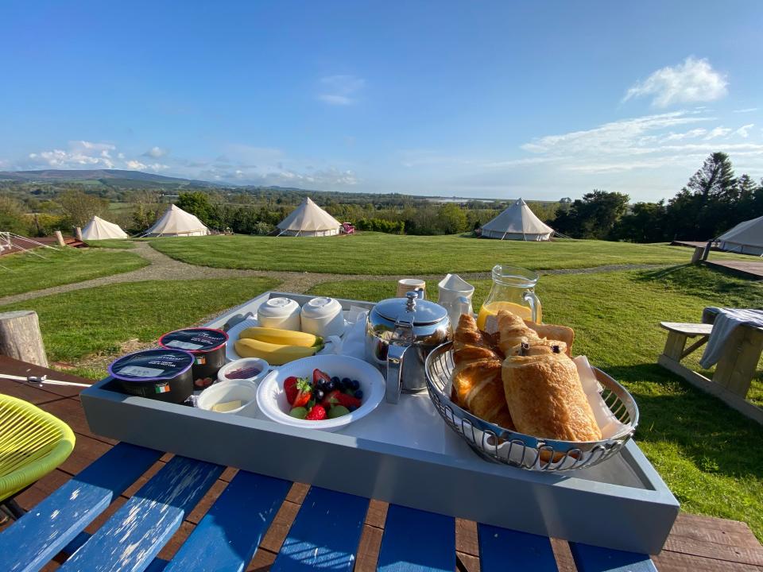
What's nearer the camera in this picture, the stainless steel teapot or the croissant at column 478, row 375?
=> Of the croissant at column 478, row 375 and the stainless steel teapot, the one nearer the lens is the croissant.
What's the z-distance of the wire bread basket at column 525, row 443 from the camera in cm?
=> Relative to the camera, the wire bread basket at column 525, row 443 sits at a depth of 33.3 centimeters.
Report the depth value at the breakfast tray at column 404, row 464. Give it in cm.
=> The camera's distance to the breakfast tray at column 404, row 464 comes out to 37.0 centimeters.
